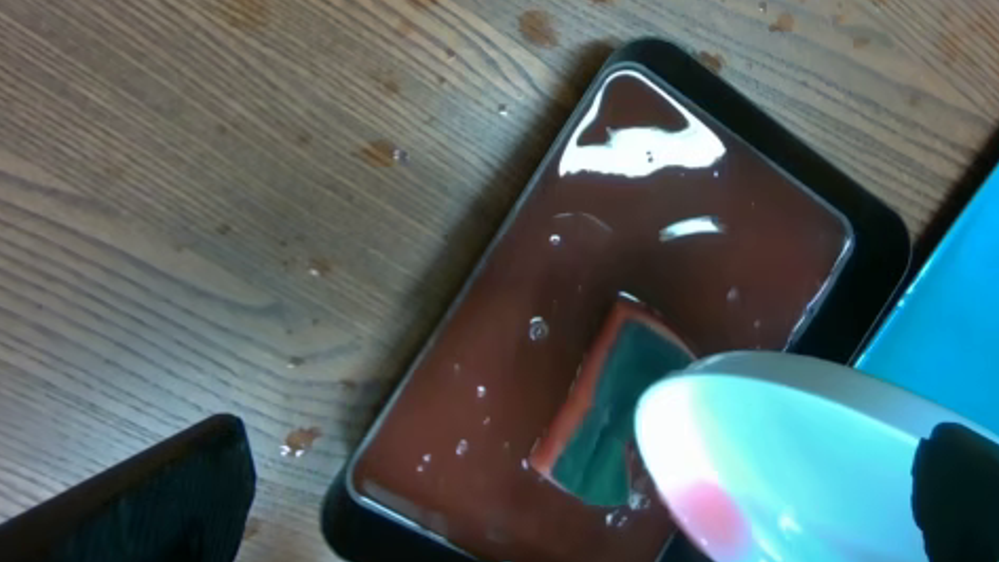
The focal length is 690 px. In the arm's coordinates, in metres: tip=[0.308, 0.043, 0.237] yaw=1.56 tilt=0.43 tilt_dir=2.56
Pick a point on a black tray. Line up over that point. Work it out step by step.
Black tray: pixel (374, 539)
Going straight down, the gripper lands at: (461, 230)
Gap right in the image ≈ -0.042 m
Gap up in the image ≈ -0.144 m
Image right, in the arm's axes = (cos(yaw), sin(yaw)) = (cos(1.56), sin(1.56)) = (0.011, 1.000)
Image up, in the arm's axes = (-sin(yaw), cos(yaw)) = (-1.000, 0.011)
Move = gap right × image right + gap up × image up = -0.042 × (0.011, 1.000) + (-0.144) × (-1.000, 0.011) = (0.144, -0.044) m
Goal = tip + move = (0.308, 0.043) + (0.144, -0.044) = (0.452, -0.001) m
Distance to move = √(0.144² + (-0.044)²) = 0.151 m
Lined up before moving (within 0.02 m)? 0.151 ≥ 0.02, so no
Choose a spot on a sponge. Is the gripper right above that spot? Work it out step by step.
Sponge: pixel (586, 459)
Going straight down, the gripper lands at: (461, 230)
Gap right in the image ≈ 0.060 m
Gap up in the image ≈ -0.115 m
Image right, in the arm's axes = (cos(yaw), sin(yaw)) = (cos(1.56), sin(1.56)) = (0.011, 1.000)
Image up, in the arm's axes = (-sin(yaw), cos(yaw)) = (-1.000, 0.011)
Move = gap right × image right + gap up × image up = 0.060 × (0.011, 1.000) + (-0.115) × (-1.000, 0.011) = (0.116, 0.059) m
Goal = tip + move = (0.308, 0.043) + (0.116, 0.059) = (0.424, 0.102) m
Distance to move = √(0.116² + 0.059²) = 0.130 m
Lined up (within 0.02 m)? 0.130 ≥ 0.02, so no
